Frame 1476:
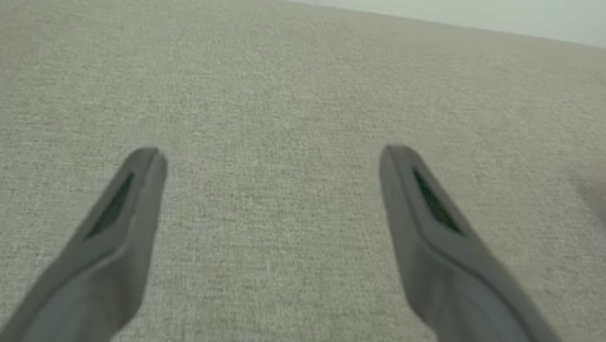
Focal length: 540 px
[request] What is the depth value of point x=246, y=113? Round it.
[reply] 28 cm
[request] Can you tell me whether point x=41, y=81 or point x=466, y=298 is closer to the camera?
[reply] point x=466, y=298
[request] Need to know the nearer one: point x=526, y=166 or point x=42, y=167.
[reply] point x=42, y=167
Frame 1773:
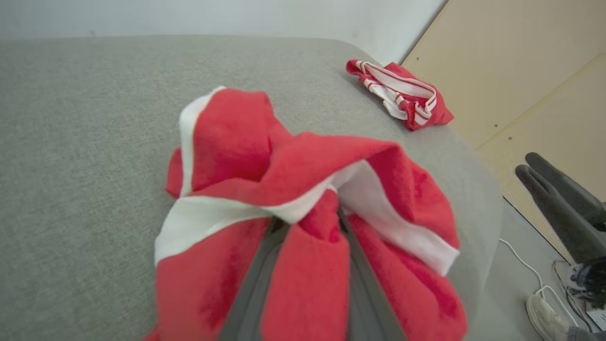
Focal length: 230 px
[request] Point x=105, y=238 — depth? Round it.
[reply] 12 cm
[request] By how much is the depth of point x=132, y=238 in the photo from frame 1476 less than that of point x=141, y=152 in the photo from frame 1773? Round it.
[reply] 8 cm
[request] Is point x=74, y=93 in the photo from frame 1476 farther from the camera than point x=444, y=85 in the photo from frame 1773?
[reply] no
